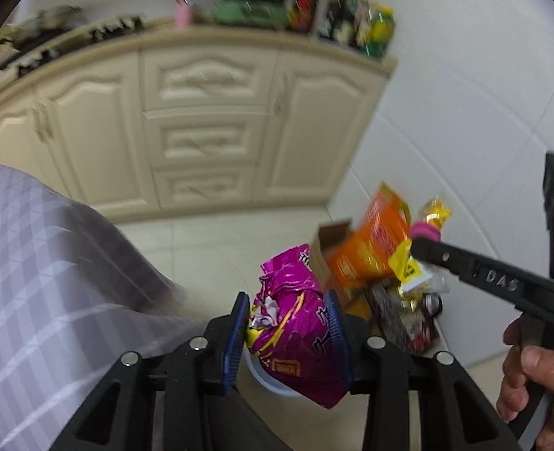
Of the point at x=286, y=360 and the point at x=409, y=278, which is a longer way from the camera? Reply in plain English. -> My answer is the point at x=409, y=278.
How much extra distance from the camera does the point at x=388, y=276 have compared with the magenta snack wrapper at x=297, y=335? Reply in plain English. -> Close to 64.8 cm.
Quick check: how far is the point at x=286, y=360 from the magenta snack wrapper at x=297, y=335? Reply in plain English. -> My estimate is 1.2 cm.
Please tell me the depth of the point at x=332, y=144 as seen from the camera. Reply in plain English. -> I'd estimate 90.3 cm.
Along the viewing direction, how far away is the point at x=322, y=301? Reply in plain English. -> The camera is 11.0 cm from the point at x=322, y=301.
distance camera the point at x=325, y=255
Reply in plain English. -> The camera is 98.2 cm from the point at x=325, y=255.
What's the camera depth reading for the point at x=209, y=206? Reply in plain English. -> Around 100.6 cm.
